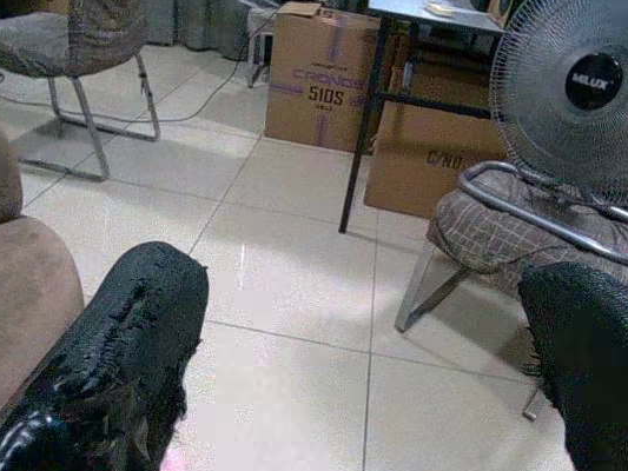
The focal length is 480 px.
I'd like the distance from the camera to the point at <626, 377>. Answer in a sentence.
The distance from the camera to the point at <626, 377> is 3 inches.
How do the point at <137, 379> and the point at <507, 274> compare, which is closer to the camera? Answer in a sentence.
Depth-wise, of the point at <137, 379> and the point at <507, 274>, the nearer is the point at <137, 379>.
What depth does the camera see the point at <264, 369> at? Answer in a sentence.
The camera sees the point at <264, 369> at a depth of 42 inches.
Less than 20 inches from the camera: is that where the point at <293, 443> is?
No.
